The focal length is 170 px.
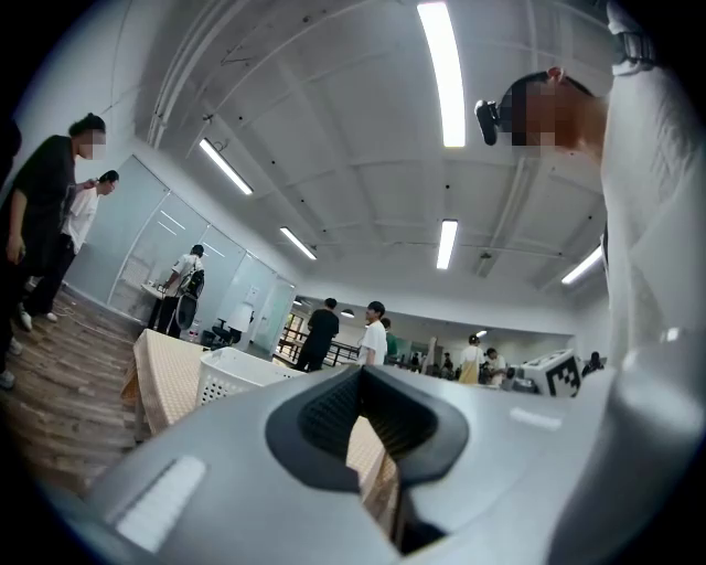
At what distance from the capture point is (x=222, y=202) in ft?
9.008

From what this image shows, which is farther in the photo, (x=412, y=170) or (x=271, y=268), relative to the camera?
(x=271, y=268)

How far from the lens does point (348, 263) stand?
4.865 metres

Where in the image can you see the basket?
(237, 374)

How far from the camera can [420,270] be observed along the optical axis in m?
4.026

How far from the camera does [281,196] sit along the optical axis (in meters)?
3.033

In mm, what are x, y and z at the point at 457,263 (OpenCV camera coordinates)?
(2432, -452, 3627)

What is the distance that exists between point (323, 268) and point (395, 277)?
2234 millimetres

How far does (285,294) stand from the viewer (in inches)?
183.58

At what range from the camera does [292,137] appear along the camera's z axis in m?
2.040

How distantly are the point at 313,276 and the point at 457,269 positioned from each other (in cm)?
405.2

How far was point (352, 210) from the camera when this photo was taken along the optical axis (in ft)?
10.986

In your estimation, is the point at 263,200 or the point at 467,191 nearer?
the point at 467,191

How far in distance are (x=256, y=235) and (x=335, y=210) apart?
2.043m

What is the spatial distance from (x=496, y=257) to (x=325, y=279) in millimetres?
4320

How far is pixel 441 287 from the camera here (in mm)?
3690

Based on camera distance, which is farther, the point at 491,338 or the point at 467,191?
the point at 491,338

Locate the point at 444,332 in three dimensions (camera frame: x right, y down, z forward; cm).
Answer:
(273.1, 157.5, 469.7)
